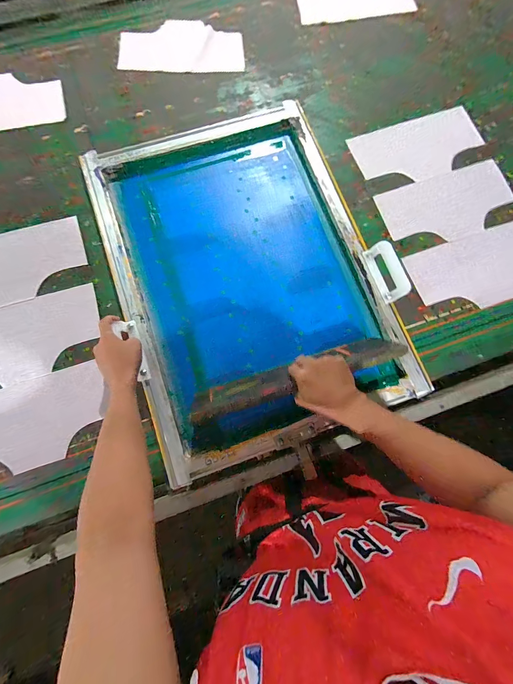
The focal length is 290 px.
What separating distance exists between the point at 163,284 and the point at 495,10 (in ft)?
4.077

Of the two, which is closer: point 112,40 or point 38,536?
point 38,536

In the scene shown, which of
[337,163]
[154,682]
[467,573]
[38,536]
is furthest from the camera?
[337,163]

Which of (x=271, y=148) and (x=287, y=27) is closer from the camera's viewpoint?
(x=271, y=148)

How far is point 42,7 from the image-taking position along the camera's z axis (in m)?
0.803

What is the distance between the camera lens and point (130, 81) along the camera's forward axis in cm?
74.1

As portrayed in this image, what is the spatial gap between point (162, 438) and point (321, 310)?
40.8 centimetres

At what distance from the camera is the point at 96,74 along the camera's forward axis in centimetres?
74.3

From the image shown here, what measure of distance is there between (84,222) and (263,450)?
2.076 ft

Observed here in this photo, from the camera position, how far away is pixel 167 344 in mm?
596

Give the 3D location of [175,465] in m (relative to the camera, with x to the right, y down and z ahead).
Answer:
(-0.149, 0.227, 0.528)

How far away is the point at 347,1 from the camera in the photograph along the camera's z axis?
0.807m

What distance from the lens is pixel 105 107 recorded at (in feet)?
2.369

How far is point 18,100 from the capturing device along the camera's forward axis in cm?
72.2

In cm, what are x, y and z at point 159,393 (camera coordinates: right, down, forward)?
(-18.5, 9.8, 55.0)

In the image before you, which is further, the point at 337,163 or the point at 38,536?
the point at 337,163

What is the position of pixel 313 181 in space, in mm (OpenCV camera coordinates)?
(131, -372, 668)

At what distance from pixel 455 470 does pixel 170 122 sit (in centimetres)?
92.5

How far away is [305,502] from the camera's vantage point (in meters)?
0.512

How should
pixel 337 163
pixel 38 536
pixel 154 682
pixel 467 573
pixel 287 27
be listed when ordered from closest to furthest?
pixel 467 573
pixel 154 682
pixel 38 536
pixel 337 163
pixel 287 27

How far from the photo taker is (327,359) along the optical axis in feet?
1.499

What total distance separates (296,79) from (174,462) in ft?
3.158

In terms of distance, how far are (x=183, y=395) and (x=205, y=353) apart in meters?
0.096
